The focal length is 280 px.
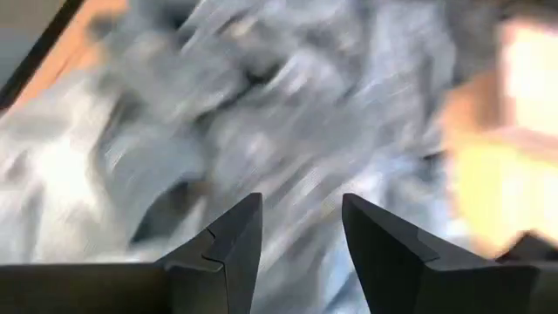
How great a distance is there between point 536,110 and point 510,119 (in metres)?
0.038

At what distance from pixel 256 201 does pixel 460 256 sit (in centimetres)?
5.9

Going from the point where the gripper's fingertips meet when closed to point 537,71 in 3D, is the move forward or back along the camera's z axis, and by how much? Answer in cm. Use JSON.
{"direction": "forward", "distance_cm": 22.2}

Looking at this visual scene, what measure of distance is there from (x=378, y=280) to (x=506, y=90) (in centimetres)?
35.0

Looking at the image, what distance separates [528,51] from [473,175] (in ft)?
0.596

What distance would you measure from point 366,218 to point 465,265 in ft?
0.098

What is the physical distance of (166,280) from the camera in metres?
0.034

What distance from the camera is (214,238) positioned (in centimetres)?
6.8

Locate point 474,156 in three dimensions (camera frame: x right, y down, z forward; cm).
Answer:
(22.0, -0.1, 31.5)

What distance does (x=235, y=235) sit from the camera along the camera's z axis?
0.069 m

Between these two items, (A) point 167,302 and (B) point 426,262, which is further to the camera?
(B) point 426,262

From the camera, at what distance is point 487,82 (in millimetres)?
323

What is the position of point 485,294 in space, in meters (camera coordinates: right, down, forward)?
(0.032, 0.021, 0.043)

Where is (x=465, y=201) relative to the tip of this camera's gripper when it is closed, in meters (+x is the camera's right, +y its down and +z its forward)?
(0.186, 0.028, 0.187)

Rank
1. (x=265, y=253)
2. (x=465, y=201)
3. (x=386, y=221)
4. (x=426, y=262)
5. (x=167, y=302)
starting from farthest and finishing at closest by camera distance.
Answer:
1. (x=465, y=201)
2. (x=265, y=253)
3. (x=386, y=221)
4. (x=426, y=262)
5. (x=167, y=302)

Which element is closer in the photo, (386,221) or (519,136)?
(386,221)

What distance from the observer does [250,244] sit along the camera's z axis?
0.080 m

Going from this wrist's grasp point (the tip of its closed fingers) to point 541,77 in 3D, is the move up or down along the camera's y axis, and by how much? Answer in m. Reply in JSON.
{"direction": "up", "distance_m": 0.113}

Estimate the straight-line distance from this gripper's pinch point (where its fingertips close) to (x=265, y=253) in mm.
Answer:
52

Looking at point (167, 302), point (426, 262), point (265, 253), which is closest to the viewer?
point (167, 302)

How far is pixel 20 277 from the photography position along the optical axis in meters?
0.034

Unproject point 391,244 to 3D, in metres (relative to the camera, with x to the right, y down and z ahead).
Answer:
(0.028, 0.022, 0.070)

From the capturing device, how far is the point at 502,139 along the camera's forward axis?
31.2 cm

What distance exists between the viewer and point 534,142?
30.3cm

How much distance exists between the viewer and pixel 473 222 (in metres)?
0.289

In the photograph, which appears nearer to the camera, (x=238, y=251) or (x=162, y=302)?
(x=162, y=302)

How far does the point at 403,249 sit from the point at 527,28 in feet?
1.500
